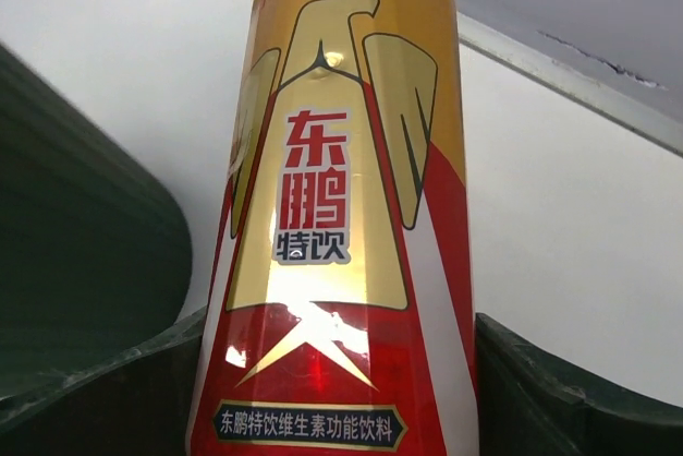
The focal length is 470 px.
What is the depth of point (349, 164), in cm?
9.5
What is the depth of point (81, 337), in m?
0.265
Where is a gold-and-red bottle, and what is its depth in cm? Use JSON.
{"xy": [333, 426], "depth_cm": 8.2}
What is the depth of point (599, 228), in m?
0.336
